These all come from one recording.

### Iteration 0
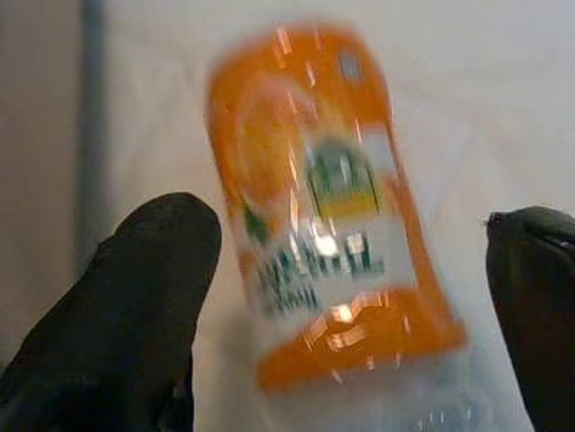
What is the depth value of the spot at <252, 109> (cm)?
About 16.5 centimetres.
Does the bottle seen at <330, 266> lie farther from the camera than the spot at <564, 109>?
No.

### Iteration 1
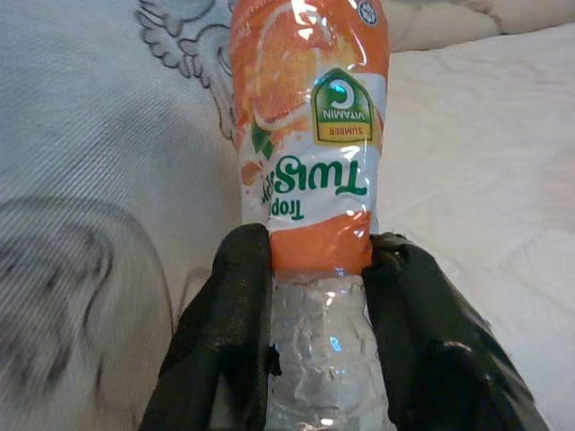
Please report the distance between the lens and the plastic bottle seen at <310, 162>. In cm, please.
Roughly 9.1 centimetres.
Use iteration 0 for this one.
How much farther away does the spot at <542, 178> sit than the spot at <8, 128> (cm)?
4.7 centimetres behind.

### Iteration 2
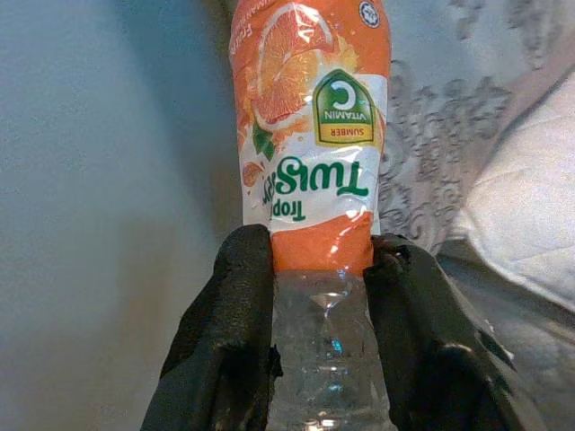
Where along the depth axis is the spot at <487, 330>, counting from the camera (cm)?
6.6 centimetres or so.
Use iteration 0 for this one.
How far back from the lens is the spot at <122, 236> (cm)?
Approximately 9.0 centimetres.

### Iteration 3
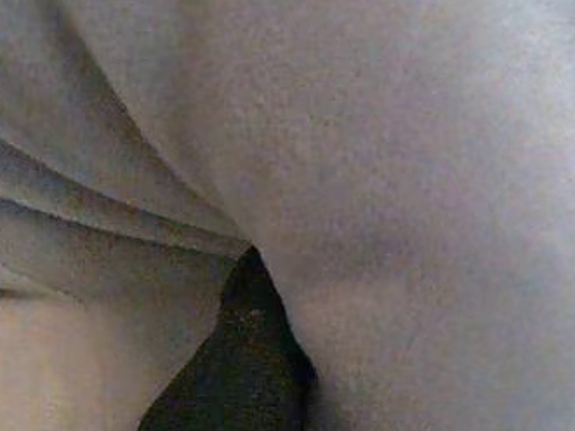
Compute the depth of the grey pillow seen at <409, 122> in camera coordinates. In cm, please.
Approximately 6.0 centimetres.
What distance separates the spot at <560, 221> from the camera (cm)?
Roughly 6.1 centimetres.
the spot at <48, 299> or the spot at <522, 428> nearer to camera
The spot at <522, 428> is the nearer one.
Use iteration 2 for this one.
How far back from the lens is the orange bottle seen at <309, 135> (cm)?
9.3 centimetres from the camera.
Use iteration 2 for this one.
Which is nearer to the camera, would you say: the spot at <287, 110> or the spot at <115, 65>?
I'd say the spot at <287, 110>.
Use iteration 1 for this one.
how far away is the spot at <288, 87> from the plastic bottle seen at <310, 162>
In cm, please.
Close to 2.2 centimetres.
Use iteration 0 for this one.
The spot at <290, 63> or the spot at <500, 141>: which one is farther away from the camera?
Farther: the spot at <500, 141>
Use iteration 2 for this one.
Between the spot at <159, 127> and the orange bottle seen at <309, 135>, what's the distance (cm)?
Around 33.7 centimetres, point to point.
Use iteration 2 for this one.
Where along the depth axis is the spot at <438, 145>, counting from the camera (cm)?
About 35.2 centimetres.
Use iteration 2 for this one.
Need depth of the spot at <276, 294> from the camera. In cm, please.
Somewhere near 9.3 centimetres.
